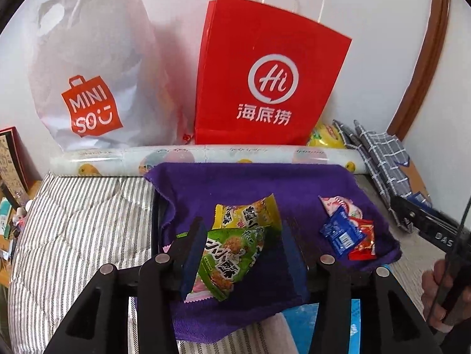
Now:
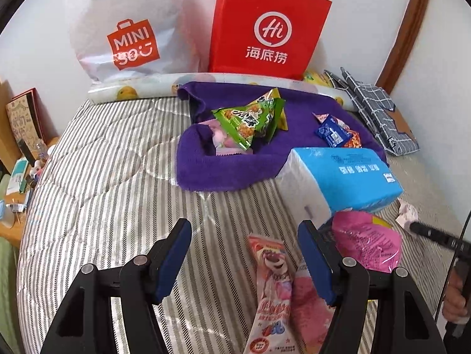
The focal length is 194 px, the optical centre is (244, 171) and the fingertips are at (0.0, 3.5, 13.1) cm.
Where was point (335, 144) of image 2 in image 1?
[343, 249]
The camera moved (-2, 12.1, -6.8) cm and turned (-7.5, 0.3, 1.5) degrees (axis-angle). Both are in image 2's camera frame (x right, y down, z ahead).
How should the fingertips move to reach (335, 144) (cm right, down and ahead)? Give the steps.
Same point in image 1: (343, 249)
Lens distortion: too large to triangulate
Depth ~ 30.8 cm
Right of the camera ~ 15.8 cm
Down from the camera ~ -4.7 cm
Offset = (right, down, depth) - fingertips = (15.8, -4.7, 30.8) - (0.0, 3.5, 13.1) = (15.8, -8.2, 17.7) cm
Would closing now pinch that exact spot? no
